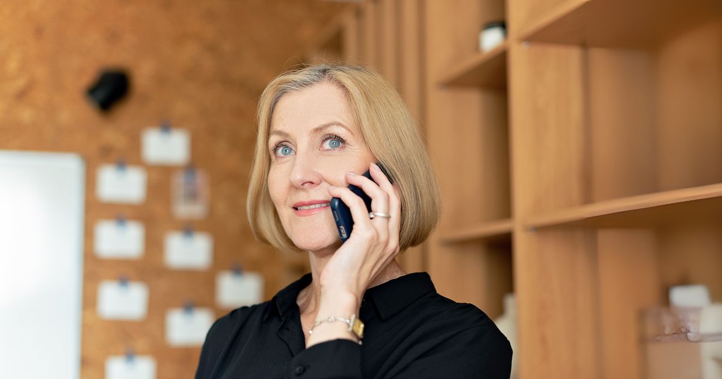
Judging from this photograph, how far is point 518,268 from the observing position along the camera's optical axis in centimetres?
205

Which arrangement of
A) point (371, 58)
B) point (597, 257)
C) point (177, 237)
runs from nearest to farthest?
point (597, 257)
point (371, 58)
point (177, 237)

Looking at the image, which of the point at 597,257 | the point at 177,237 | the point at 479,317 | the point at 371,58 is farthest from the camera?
the point at 177,237

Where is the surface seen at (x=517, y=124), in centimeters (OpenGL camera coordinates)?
(41, 17, -210)

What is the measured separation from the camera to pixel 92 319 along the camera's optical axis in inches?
147

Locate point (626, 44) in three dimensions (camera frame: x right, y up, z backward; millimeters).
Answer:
(655, 357, -1995)

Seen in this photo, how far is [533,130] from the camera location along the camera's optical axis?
2080 millimetres

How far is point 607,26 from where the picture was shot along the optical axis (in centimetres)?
189

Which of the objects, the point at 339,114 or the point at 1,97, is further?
the point at 1,97

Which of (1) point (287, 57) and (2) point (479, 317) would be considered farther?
(1) point (287, 57)

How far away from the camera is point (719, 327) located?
1698 mm

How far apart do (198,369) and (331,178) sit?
1.68 feet

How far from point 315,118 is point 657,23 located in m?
0.88

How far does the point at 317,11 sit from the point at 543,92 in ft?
7.88

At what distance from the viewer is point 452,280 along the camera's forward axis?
2.57 m

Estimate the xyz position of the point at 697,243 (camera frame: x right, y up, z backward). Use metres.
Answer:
(0.75, -0.12, -1.79)

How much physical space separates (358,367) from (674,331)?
0.96 meters

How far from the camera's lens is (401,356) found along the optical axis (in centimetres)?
130

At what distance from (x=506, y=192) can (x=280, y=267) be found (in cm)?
169

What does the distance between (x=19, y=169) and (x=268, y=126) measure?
2516 millimetres

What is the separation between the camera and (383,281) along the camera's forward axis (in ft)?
4.80

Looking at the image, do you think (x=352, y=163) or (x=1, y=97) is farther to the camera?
(x=1, y=97)

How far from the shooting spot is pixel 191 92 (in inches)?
157
